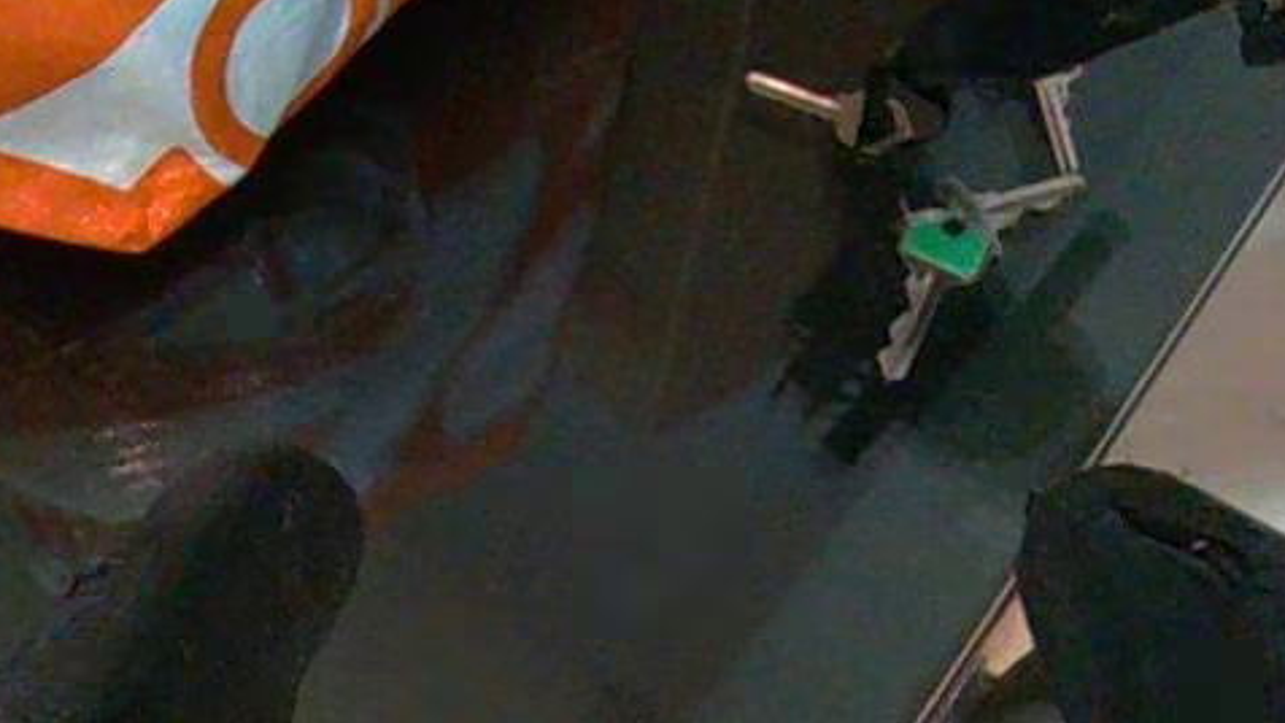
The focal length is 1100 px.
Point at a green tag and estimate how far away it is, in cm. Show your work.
Location: (946, 246)
Edge pixels: (909, 227), (987, 263)
Apparent size = √((987 - 909)² + (263 - 227)²) = 86 px
Physical size ≈ 2.1 cm
Depth = focal length · physical size / apparent size = 1100 · 2.1 / 86 = 26.9 cm
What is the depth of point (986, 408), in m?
0.257
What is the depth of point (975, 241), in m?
0.271
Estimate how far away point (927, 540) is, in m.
0.244
